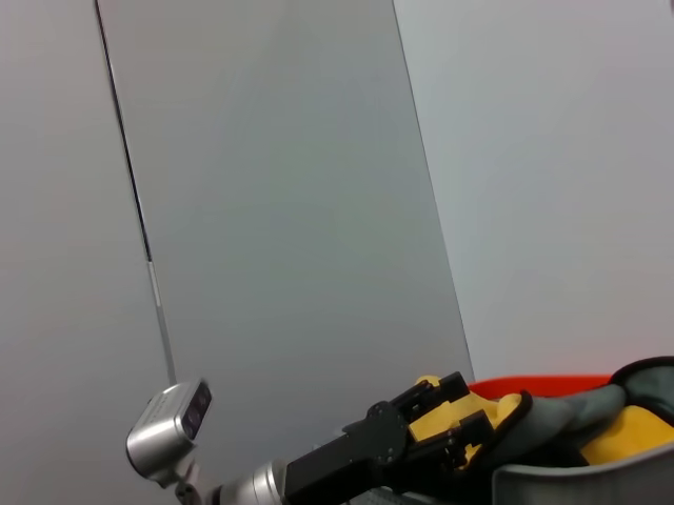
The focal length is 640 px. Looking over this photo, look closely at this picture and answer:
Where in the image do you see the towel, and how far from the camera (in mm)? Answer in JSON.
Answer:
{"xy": [574, 421], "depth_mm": 556}

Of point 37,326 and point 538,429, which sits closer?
point 538,429

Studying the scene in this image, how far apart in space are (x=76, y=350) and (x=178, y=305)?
12.3 centimetres

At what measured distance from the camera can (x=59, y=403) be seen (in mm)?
728

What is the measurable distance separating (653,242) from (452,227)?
29.5 centimetres

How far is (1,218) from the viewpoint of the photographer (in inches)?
29.22

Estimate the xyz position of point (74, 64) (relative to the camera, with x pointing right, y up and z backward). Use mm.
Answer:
(-334, 236, -799)

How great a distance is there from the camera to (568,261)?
2.441ft

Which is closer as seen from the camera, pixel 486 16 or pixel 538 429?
pixel 538 429

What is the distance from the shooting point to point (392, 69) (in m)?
0.94

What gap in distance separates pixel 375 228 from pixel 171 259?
0.28 meters

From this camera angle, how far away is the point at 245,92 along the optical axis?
2.831 ft

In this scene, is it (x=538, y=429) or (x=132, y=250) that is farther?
(x=132, y=250)

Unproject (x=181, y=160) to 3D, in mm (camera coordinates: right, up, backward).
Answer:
(-207, 121, -818)

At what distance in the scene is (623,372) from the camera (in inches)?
25.83

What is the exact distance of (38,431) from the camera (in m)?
0.72

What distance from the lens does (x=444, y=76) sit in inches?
35.37

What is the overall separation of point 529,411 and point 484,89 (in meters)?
0.48
